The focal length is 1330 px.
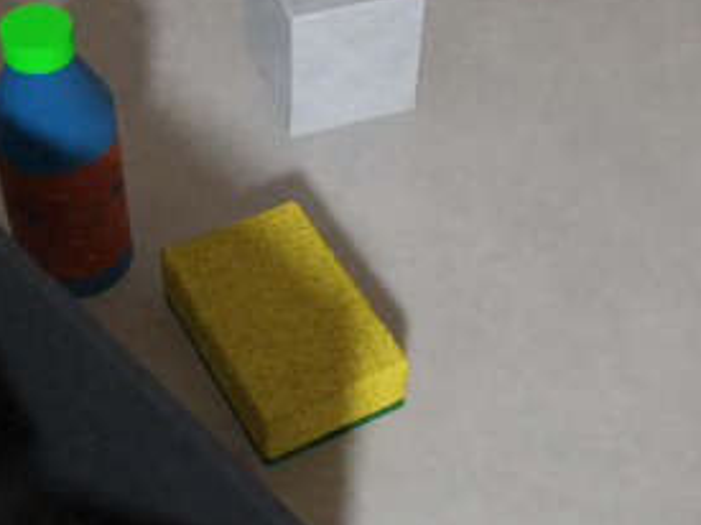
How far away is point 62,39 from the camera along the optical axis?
0.56 m

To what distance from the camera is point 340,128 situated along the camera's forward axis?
748 millimetres

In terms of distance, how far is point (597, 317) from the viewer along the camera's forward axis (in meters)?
0.67

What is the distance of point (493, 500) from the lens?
60.0cm

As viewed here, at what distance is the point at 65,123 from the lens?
58.2cm

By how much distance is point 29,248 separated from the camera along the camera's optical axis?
641 mm

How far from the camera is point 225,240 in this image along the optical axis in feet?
2.12

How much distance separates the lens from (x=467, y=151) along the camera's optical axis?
741mm

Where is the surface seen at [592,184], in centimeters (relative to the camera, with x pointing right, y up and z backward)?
(13.4, 4.3, -72.8)

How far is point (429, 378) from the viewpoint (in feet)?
2.10

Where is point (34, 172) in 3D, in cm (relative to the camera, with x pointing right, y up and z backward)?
(-13.9, 4.0, -59.5)
